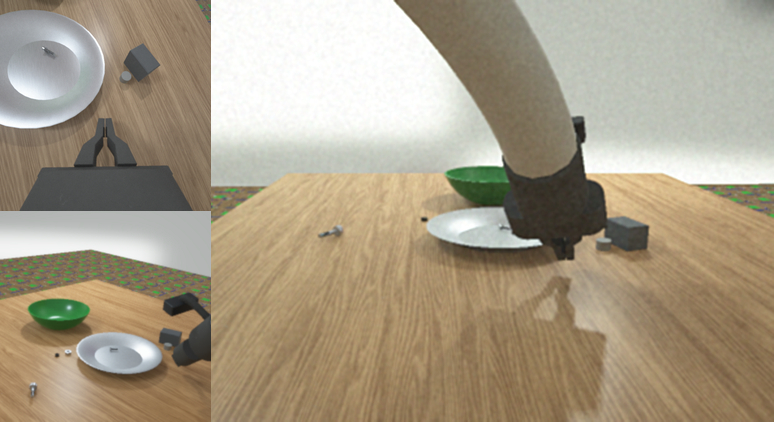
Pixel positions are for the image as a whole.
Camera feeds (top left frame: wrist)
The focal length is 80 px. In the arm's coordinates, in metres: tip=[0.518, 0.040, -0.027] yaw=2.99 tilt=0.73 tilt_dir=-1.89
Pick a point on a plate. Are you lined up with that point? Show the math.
Plate: at (44, 75)
Going straight down, the gripper lands at: (103, 123)
Gap right in the picture ≈ -0.096 m
Gap up in the picture ≈ 0.076 m
Picture right, in the arm's axes = (cos(yaw), sin(yaw)) = (cos(2.99), sin(2.99)) = (-0.989, 0.151)
Picture up, in the arm's axes = (-sin(yaw), cos(yaw)) = (-0.151, -0.989)
Move = gap right × picture right + gap up × picture up = -0.096 × (-0.989, 0.151) + 0.076 × (-0.151, -0.989) = (0.083, -0.090) m
New position = tip + move = (0.518, 0.040) + (0.083, -0.090) = (0.601, -0.050) m
Length of the move = √(0.083² + (-0.090)²) = 0.122 m
Lined up (within 0.02 m)? 0.122 ≥ 0.02, so no
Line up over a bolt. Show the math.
Bolt: at (47, 50)
Going straight down, the gripper lands at: (103, 123)
Gap right in the picture ≈ -0.094 m
Gap up in the picture ≈ 0.118 m
Picture right, in the arm's axes = (cos(yaw), sin(yaw)) = (cos(2.99), sin(2.99)) = (-0.989, 0.151)
Picture up, in the arm's axes = (-sin(yaw), cos(yaw)) = (-0.151, -0.989)
Move = gap right × picture right + gap up × picture up = -0.094 × (-0.989, 0.151) + 0.118 × (-0.151, -0.989) = (0.075, -0.131) m
New position = tip + move = (0.518, 0.040) + (0.075, -0.131) = (0.593, -0.091) m
Length of the move = √(0.075² + (-0.131)²) = 0.151 m
Already lined up (within 0.02 m)? 0.151 ≥ 0.02, so no
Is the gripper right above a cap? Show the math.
Cap: at (125, 77)
Going straight down, the gripper lands at: (103, 123)
Gap right in the picture ≈ 0.038 m
Gap up in the picture ≈ 0.080 m
Picture right, in the arm's axes = (cos(yaw), sin(yaw)) = (cos(2.99), sin(2.99)) = (-0.989, 0.151)
Picture up, in the arm's axes = (-sin(yaw), cos(yaw)) = (-0.151, -0.989)
Move = gap right × picture right + gap up × picture up = 0.038 × (-0.989, 0.151) + 0.080 × (-0.151, -0.989) = (-0.050, -0.073) m
New position = tip + move = (0.518, 0.040) + (-0.050, -0.073) = (0.468, -0.033) m
Length of the move = √((-0.050)² + (-0.073)²) = 0.088 m
Lined up (within 0.02 m)? 0.088 ≥ 0.02, so no
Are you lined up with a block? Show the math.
Block: at (141, 62)
Going straight down, the gripper lands at: (103, 123)
Gap right in the picture ≈ 0.058 m
Gap up in the picture ≈ 0.097 m
Picture right, in the arm's axes = (cos(yaw), sin(yaw)) = (cos(2.99), sin(2.99)) = (-0.989, 0.151)
Picture up, in the arm's axes = (-sin(yaw), cos(yaw)) = (-0.151, -0.989)
Move = gap right × picture right + gap up × picture up = 0.058 × (-0.989, 0.151) + 0.097 × (-0.151, -0.989) = (-0.072, -0.087) m
New position = tip + move = (0.518, 0.040) + (-0.072, -0.087) = (0.446, -0.047) m
Length of the move = √((-0.072)² + (-0.087)²) = 0.113 m
Lined up (within 0.02 m)? 0.113 ≥ 0.02, so no
